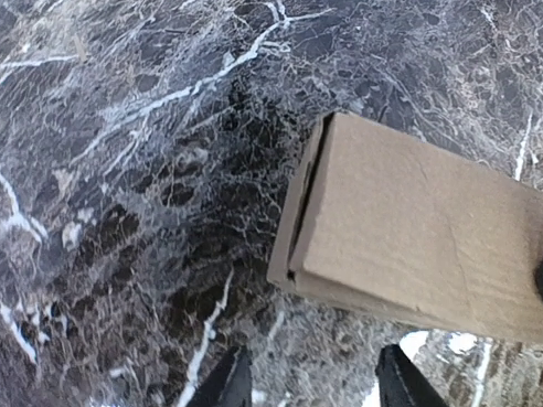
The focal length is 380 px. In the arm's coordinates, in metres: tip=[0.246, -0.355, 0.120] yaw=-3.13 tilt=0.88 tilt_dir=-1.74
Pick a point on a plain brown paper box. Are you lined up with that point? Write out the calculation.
Plain brown paper box: at (398, 229)
Where the gripper would land if lowered vertically: (275, 347)
Offset right in the image ~ 0.022 m
Offset up in the image ~ 0.038 m
Image right, in the arm's axes = (cos(yaw), sin(yaw)) = (cos(-3.13), sin(-3.13)) = (-1.000, -0.012)
Image up, in the arm's axes = (-sin(yaw), cos(yaw)) = (0.012, -1.000)
Move = offset right * image right + offset up * image up = 0.022 * (-1.000, -0.012) + 0.038 * (0.012, -1.000) = (-0.022, -0.038) m
Target = tip + move = (0.246, -0.355) + (-0.022, -0.038) = (0.224, -0.393) m
Distance to move = sqrt((-0.022)**2 + (-0.038)**2) = 0.044 m
Lined up (within 0.02 m)? 0.044 >= 0.02, so no
